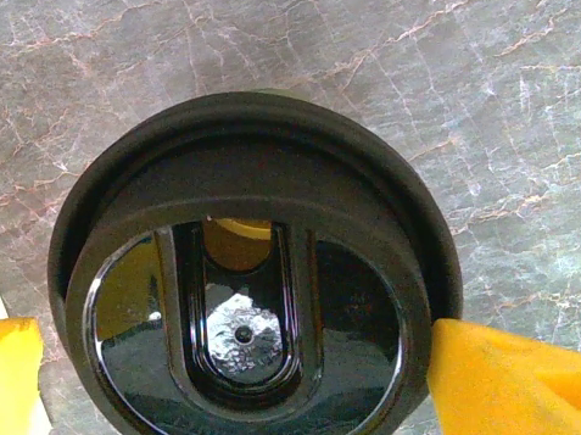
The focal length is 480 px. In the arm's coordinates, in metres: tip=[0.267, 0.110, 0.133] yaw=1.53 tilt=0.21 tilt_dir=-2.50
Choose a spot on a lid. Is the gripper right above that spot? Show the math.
Lid: pixel (241, 338)
Spot straight below the gripper: (239, 325)
Offset right in the picture ≈ 0.001 m
Offset up in the picture ≈ -0.003 m
Picture right, in the arm's axes = (cos(yaw), sin(yaw)) = (cos(1.53), sin(1.53)) = (0.041, 0.999)
Picture up, in the arm's axes = (-sin(yaw), cos(yaw)) = (-0.999, 0.041)
Move = offset right × picture right + offset up × picture up = 0.001 × (0.041, 0.999) + (-0.003) × (-0.999, 0.041) = (0.003, 0.001) m
Goal = tip + move = (0.267, 0.110) + (0.003, 0.001) = (0.270, 0.111) m
Length of the move = √(0.003² + 0.001²) = 0.003 m
Lined up (within 0.02 m)? 0.003 < 0.02, so yes
